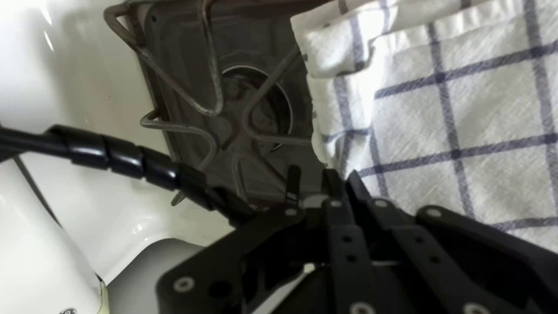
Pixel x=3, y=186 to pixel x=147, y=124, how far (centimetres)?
About 12.1 cm, straight-line.
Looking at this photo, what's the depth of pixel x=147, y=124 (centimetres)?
Pixel x=147, y=124 sits about 31.2 cm away.
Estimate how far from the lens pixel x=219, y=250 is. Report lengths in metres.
About 0.098 m from the camera.
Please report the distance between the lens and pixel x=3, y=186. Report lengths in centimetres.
The camera is 25.7 cm from pixel x=3, y=186.
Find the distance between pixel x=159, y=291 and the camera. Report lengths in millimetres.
The camera is 79 mm from pixel x=159, y=291.
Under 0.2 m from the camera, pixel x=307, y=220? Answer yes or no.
yes
